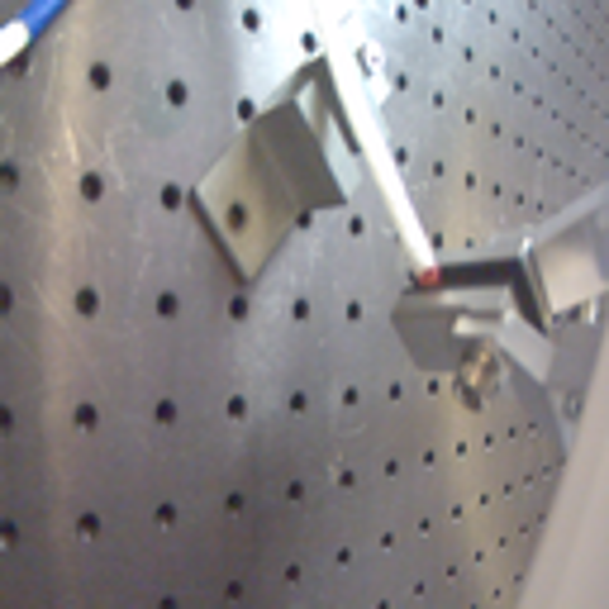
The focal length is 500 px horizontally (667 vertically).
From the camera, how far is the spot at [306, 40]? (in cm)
I'd say 17.9 cm.
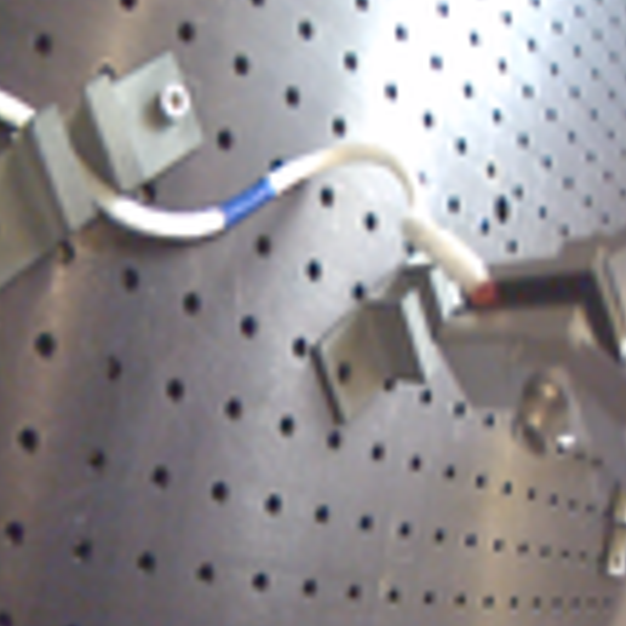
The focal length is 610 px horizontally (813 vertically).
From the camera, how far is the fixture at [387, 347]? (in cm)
I'd say 25.6 cm.
